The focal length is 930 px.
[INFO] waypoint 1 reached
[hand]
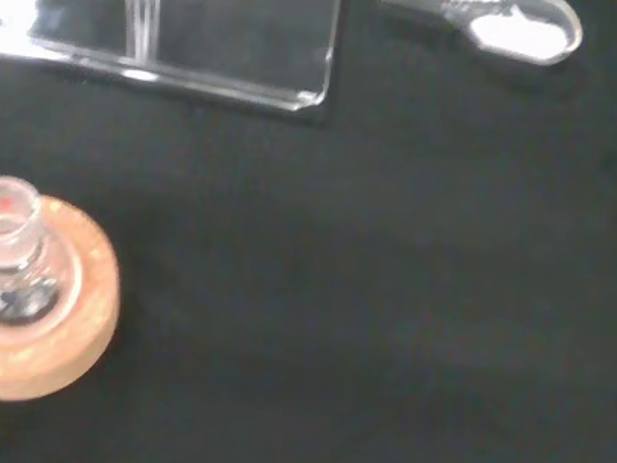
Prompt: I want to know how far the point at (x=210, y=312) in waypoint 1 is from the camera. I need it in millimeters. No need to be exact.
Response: 404 mm

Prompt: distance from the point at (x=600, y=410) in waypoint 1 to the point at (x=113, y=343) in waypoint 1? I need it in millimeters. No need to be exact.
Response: 214 mm

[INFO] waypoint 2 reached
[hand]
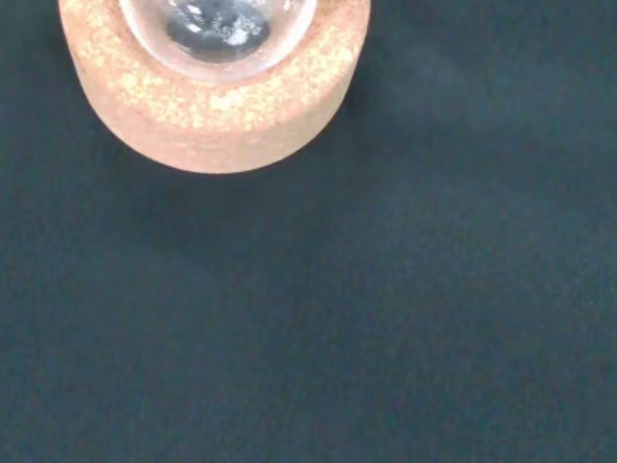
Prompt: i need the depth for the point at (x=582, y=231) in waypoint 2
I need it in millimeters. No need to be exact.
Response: 256 mm

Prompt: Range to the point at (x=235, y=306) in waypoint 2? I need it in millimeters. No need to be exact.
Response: 240 mm

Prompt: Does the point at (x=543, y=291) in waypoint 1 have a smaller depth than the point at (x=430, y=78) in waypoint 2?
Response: no

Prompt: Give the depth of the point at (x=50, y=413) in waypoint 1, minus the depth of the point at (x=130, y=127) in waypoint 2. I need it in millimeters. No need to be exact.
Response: 141 mm

